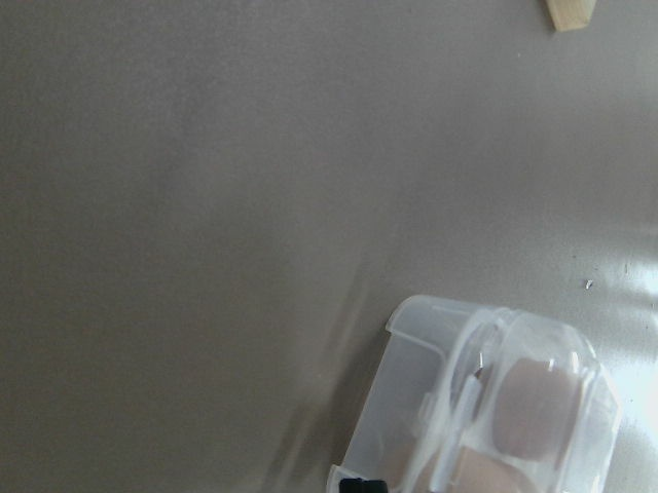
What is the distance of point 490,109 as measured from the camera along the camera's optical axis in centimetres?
22.6

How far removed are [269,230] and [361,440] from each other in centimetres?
9.0

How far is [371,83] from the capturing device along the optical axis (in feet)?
0.535

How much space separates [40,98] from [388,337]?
5.49 inches

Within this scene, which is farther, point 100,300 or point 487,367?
point 487,367

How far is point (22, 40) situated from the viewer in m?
0.090

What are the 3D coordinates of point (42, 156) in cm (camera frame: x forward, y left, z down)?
(9.5, 5.7, -1.9)

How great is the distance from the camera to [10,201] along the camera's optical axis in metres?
0.092

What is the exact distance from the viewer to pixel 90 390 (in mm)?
107

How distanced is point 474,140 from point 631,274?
0.363 m

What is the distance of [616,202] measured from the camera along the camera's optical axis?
408 mm

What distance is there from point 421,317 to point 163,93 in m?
0.124

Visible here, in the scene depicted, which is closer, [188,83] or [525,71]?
[188,83]

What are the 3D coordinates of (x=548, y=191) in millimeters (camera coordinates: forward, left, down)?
(292, -134, -35)

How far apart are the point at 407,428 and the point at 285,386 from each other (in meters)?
0.050

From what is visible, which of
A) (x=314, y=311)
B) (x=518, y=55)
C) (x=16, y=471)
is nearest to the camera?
(x=16, y=471)

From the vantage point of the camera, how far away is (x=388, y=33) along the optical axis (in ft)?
0.545

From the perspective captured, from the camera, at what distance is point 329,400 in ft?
0.547

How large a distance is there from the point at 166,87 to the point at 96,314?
5.4cm

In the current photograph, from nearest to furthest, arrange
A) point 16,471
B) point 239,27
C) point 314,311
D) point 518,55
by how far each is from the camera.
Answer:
point 16,471 → point 239,27 → point 314,311 → point 518,55

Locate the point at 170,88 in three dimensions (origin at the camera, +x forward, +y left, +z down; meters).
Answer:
(0.112, 0.037, -0.038)

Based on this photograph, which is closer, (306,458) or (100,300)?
(100,300)

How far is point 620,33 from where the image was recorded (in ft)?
1.184
